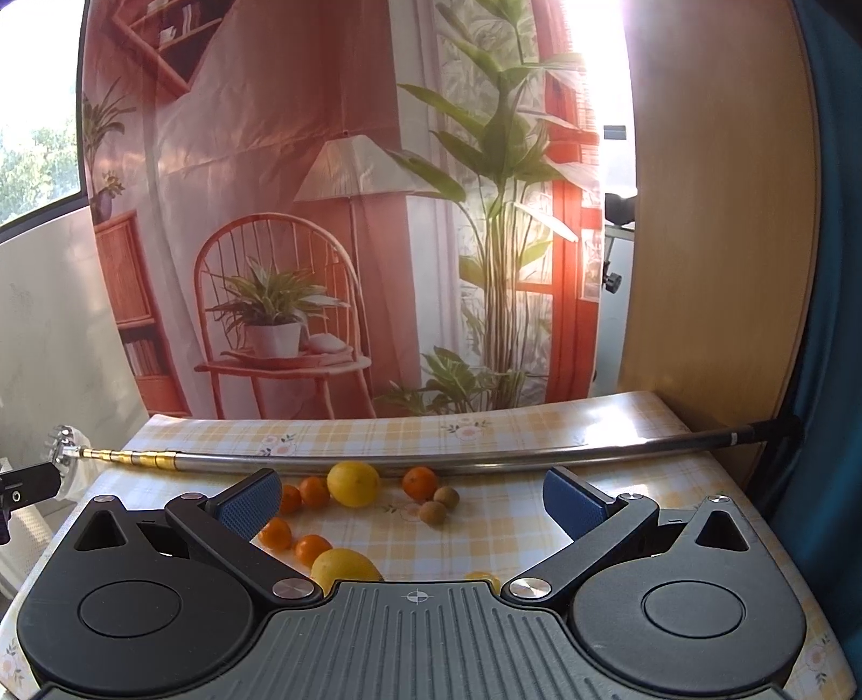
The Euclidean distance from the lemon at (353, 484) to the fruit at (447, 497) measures 0.104 metres.
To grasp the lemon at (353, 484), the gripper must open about 0.062 metres.
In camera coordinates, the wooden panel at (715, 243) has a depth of 0.447 metres.
